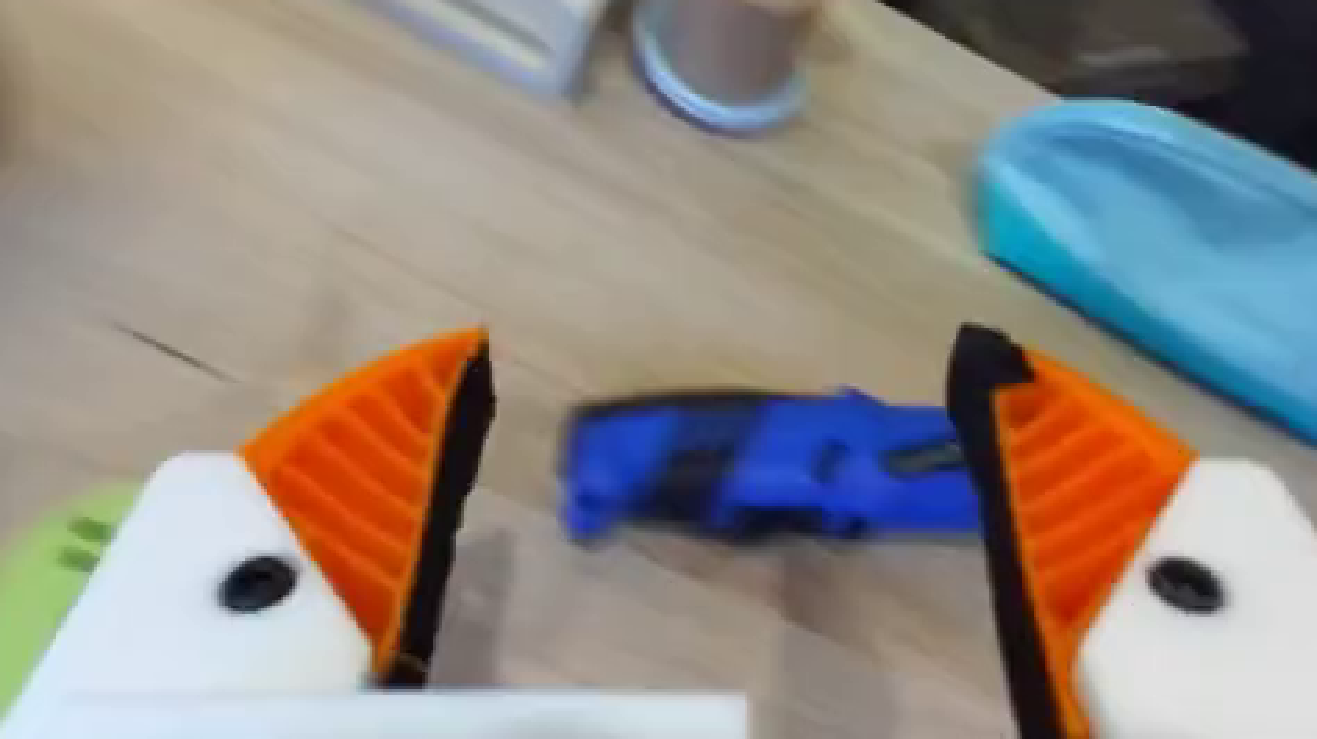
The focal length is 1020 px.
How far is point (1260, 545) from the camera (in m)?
0.12
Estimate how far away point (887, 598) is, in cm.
37.2
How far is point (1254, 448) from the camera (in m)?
0.46
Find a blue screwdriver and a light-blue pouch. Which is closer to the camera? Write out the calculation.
Blue screwdriver: pixel (757, 465), depth ≈ 33.8 cm
Light-blue pouch: pixel (1246, 270), depth ≈ 42.9 cm
Depths: 33.8 < 42.9
Answer: blue screwdriver
